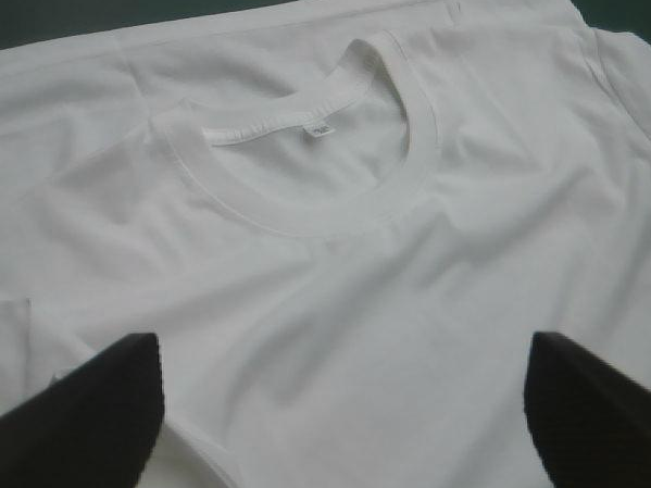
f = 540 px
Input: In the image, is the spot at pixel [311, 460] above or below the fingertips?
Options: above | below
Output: below
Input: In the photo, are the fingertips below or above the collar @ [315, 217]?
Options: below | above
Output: below
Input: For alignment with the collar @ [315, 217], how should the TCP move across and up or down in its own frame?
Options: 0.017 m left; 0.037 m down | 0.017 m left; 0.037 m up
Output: 0.017 m left; 0.037 m down
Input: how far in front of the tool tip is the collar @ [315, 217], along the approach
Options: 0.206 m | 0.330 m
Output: 0.206 m
